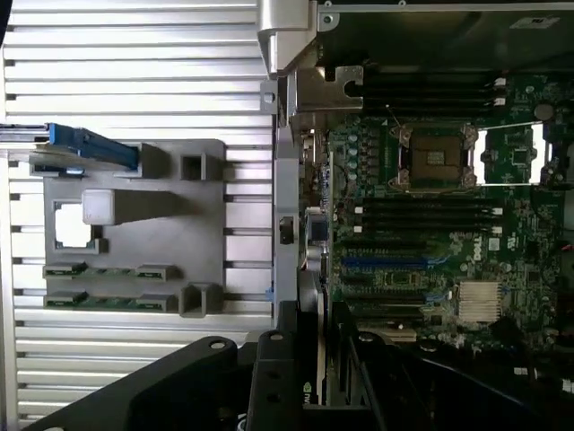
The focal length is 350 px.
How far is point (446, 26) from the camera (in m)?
0.270
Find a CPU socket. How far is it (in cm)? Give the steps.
Location: (435, 152)
Endpoints: (399, 156), (472, 159)
Apparent size = √((472 − 399)² + (159 − 156)²) = 73 px
Actual size ≈ 7.7 cm
Distance from the camera = focal length × actual size / apparent size = 350 × 7.7 / 73 = 36.9 cm
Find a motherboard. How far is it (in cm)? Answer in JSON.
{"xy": [445, 192], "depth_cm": 38.4}
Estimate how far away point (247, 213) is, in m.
0.419
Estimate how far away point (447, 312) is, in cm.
39.4
